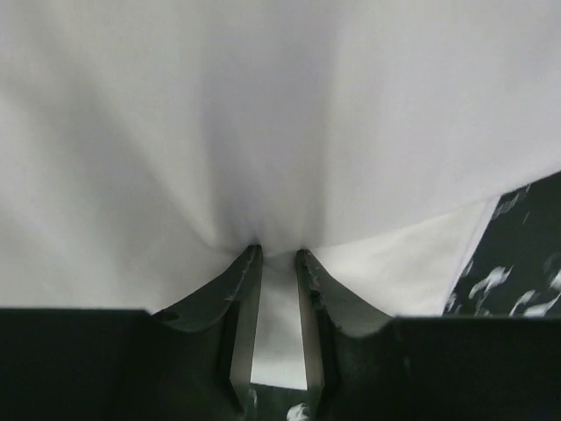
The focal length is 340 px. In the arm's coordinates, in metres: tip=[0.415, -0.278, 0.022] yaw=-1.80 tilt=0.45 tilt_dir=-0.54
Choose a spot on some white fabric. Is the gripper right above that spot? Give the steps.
White fabric: at (176, 133)
Spot straight below the gripper: (276, 254)
Offset right in the image: about -0.038 m
Offset up in the image: about 0.054 m
Image right, in the arm's axes = (cos(yaw), sin(yaw)) = (cos(-1.80), sin(-1.80)) = (-0.227, -0.974)
Image up, in the arm's axes = (-sin(yaw), cos(yaw)) = (0.974, -0.227)
Move = offset right * image right + offset up * image up = -0.038 * (-0.227, -0.974) + 0.054 * (0.974, -0.227) = (0.061, 0.025) m
Goal = tip + move = (0.415, -0.278) + (0.061, 0.025) = (0.476, -0.253) m
Distance to move = sqrt(0.061^2 + 0.025^2) = 0.066 m
Lined up (within 0.02 m)? 0.066 >= 0.02, so no
